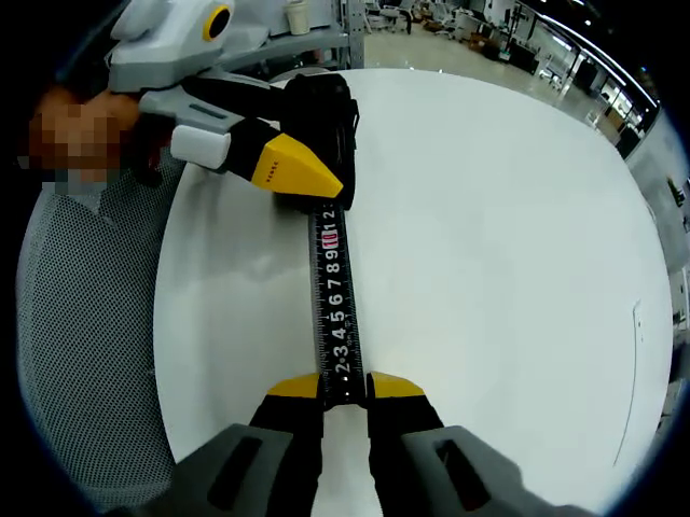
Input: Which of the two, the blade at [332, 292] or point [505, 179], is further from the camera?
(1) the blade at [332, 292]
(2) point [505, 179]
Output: (2) point [505, 179]
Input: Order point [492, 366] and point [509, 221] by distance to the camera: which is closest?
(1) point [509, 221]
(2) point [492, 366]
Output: (2) point [492, 366]
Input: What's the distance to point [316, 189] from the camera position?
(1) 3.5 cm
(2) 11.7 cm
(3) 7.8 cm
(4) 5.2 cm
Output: (2) 11.7 cm
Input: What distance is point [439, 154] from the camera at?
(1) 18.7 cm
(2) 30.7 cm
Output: (1) 18.7 cm
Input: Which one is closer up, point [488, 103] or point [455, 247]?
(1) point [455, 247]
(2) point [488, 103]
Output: (1) point [455, 247]
